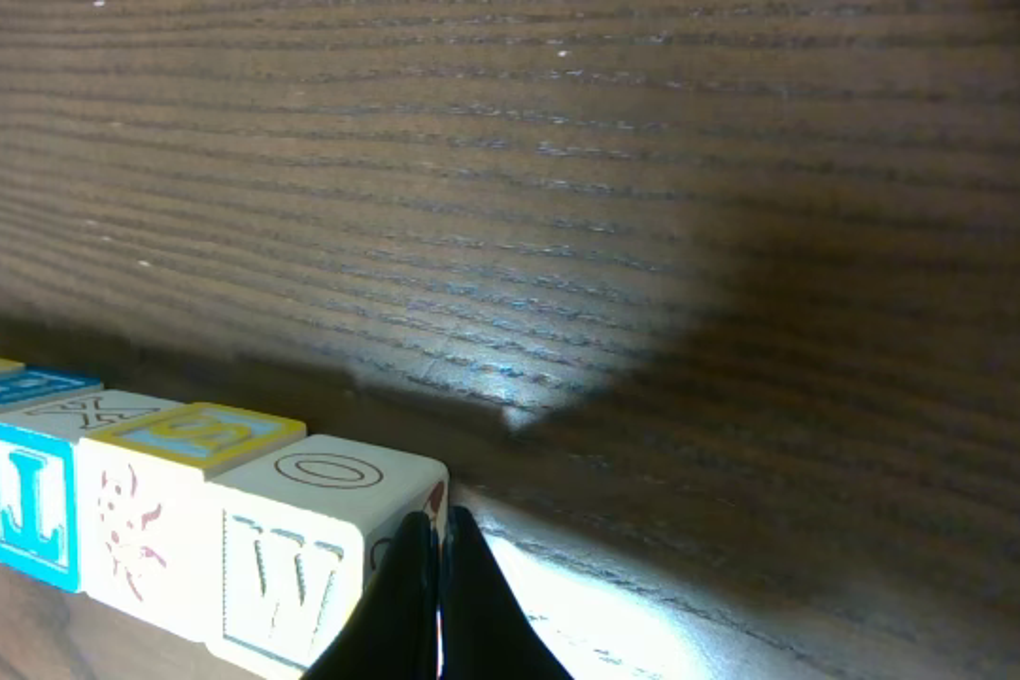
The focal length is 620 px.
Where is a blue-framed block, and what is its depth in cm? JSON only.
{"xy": [27, 456], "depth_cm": 11.2}
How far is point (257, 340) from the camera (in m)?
0.13
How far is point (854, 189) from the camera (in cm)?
8.0
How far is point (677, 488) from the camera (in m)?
0.09
